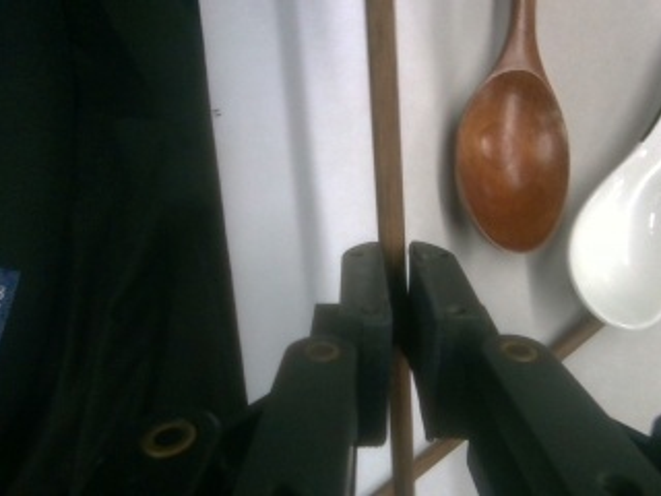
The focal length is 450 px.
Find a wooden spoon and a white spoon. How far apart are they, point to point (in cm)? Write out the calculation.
Wooden spoon: at (511, 156), depth: about 15.0 cm
White spoon: at (635, 238), depth: about 15.9 cm
Gap across the image: about 5.5 cm
Depth gap = 15.9 - 15.0 = 0.9 cm
Total distance = sqrt(gap across the image^2 + depth gap^2) = sqrt(5.5^2 + 0.9^2) = 5.6 cm
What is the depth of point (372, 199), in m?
0.166
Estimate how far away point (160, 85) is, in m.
0.211
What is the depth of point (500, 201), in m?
0.150
